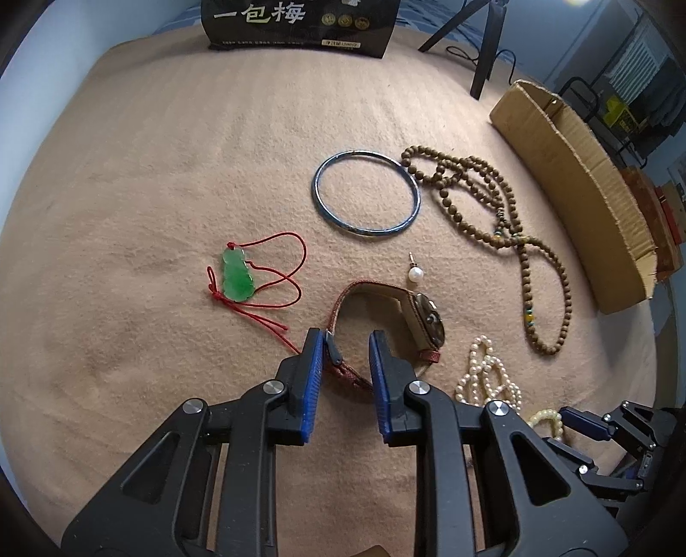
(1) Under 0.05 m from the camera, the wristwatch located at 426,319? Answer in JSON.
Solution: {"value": false}
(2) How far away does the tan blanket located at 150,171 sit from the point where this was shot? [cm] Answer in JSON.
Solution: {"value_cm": 14.3}
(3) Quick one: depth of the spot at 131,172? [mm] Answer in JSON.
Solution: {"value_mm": 140}
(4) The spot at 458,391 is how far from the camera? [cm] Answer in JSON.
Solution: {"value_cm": 12.8}
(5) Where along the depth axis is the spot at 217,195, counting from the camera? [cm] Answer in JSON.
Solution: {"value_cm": 14.5}
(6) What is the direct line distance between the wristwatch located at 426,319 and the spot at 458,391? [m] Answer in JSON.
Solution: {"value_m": 0.051}
